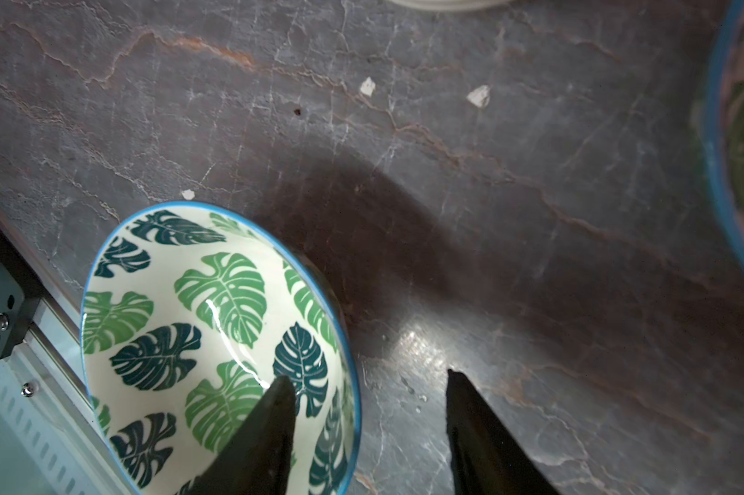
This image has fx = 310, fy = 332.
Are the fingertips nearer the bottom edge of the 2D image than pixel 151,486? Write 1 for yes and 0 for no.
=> 0
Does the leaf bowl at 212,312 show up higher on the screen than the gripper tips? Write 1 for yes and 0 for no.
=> 1
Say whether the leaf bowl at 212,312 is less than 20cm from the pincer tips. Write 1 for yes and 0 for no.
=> 1
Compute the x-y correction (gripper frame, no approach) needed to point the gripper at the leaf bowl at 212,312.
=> left 7.8cm, down 2.3cm
